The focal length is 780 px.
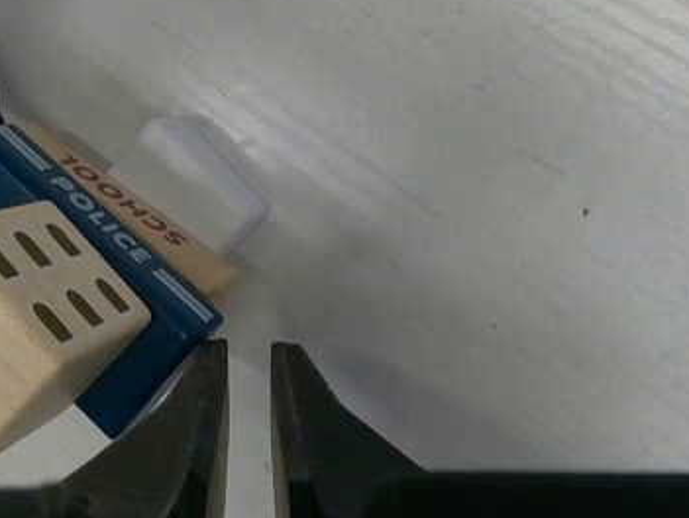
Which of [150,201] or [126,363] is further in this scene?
[150,201]

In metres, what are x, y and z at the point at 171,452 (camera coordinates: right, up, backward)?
(-0.020, -0.022, -0.088)

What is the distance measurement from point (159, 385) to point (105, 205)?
0.117 feet

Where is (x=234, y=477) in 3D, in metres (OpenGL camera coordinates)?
(-0.027, -0.053, -0.185)

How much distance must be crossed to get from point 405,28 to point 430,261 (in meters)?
0.048

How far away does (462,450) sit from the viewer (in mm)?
170

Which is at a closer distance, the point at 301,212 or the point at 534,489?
the point at 534,489

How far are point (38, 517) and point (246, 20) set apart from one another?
142mm

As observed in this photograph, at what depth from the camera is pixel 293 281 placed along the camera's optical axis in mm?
172

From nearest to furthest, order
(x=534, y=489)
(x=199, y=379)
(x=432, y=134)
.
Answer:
(x=534, y=489) → (x=199, y=379) → (x=432, y=134)

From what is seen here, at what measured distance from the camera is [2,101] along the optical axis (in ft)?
0.594

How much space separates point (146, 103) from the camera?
0.563ft

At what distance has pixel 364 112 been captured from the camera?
0.527 feet

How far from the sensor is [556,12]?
0.149 m

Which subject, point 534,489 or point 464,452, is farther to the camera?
point 464,452

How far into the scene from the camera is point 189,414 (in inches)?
4.03

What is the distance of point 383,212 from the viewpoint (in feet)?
0.537

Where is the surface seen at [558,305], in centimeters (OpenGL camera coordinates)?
(4.2, -0.9, -15.9)

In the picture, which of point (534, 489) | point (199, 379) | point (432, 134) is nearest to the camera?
point (534, 489)

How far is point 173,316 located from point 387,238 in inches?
2.04

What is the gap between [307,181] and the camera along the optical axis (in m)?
0.166

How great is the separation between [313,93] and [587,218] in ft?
0.198

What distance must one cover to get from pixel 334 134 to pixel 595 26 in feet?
0.176
